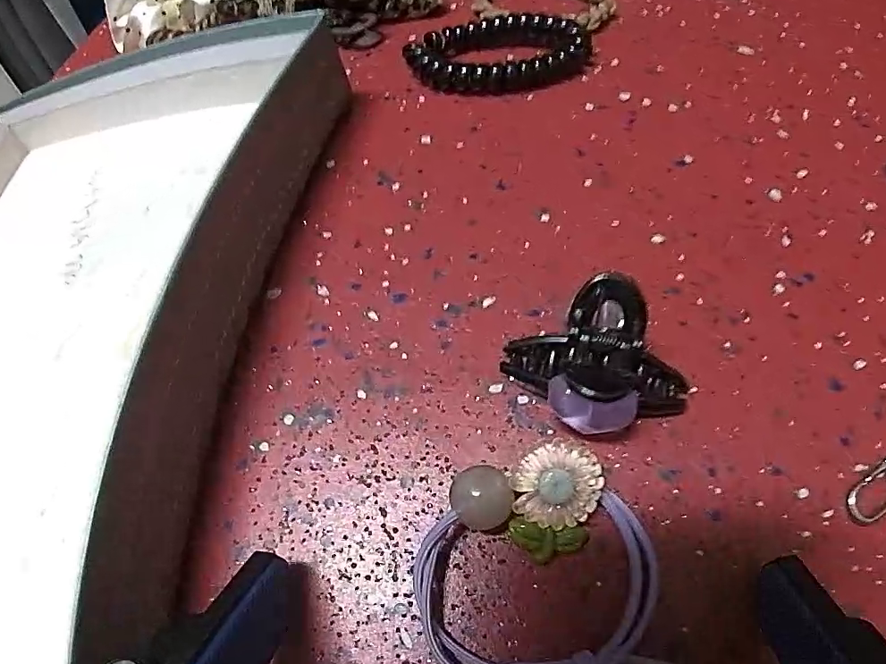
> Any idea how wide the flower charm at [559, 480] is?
0.8 inches
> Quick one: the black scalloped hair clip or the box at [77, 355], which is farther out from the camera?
Farther: the box
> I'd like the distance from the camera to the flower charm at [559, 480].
4.6 inches or so.
